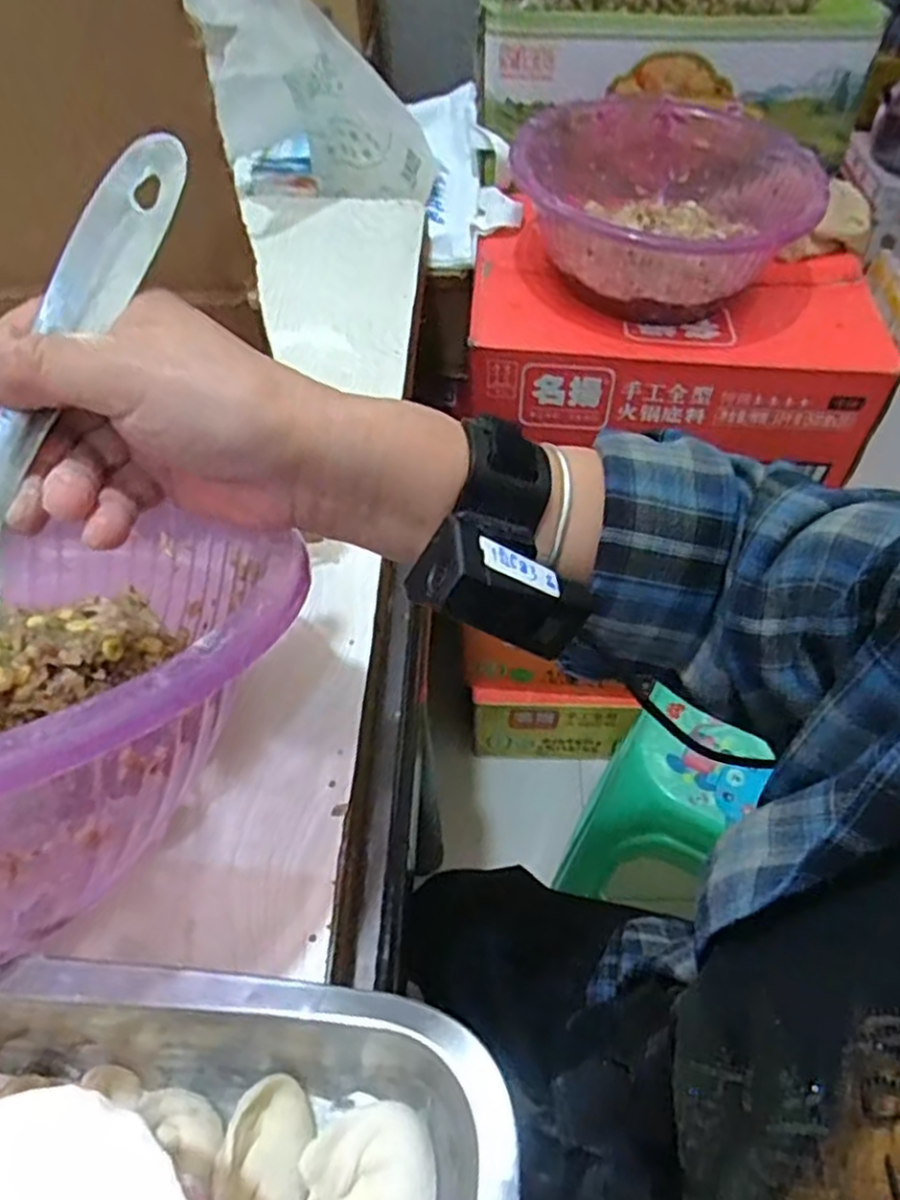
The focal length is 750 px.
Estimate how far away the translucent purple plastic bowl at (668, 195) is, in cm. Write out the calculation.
Edge pixels: (513, 183), (829, 183)
Physical size ~ 33.8 cm
Size in pixels = 829 - 513 = 316 px
Depth = focal length * physical size / size in pixels = 750 * 33.8 / 316 = 80.2 cm
